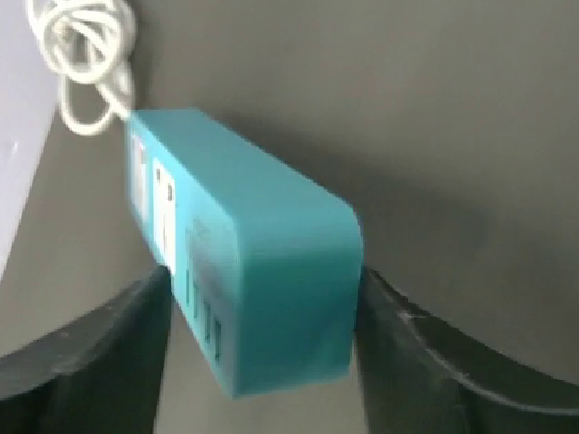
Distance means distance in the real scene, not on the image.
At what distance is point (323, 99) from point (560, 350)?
12.3cm

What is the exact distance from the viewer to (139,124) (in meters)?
0.218

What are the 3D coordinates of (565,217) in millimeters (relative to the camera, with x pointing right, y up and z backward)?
(72, 0, -141)

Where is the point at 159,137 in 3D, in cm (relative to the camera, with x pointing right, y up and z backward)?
(-4.6, 2.8, -18.9)

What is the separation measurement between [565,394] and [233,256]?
2.74 inches

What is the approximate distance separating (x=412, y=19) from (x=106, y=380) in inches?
6.10

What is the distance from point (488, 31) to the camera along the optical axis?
0.165 meters

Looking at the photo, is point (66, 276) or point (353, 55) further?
point (66, 276)

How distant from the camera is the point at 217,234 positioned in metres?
0.127

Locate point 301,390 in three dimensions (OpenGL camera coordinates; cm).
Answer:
(0.4, -6.3, -19.9)

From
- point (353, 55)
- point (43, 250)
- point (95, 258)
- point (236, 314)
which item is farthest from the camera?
point (43, 250)

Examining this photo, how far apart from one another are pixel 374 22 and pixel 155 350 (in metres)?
0.141

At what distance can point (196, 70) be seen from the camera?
28.6 cm

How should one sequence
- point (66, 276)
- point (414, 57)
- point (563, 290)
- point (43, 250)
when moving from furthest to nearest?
point (43, 250) > point (66, 276) > point (414, 57) > point (563, 290)

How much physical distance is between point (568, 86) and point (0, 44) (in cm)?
45.8

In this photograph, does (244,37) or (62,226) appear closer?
(244,37)

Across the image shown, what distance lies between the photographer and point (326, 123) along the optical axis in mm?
210

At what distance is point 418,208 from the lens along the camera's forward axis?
0.572 feet

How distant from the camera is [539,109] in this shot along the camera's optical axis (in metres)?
0.150

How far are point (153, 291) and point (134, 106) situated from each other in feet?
0.780

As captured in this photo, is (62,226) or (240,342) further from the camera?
(62,226)

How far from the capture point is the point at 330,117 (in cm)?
20.9

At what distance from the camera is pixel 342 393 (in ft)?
0.608
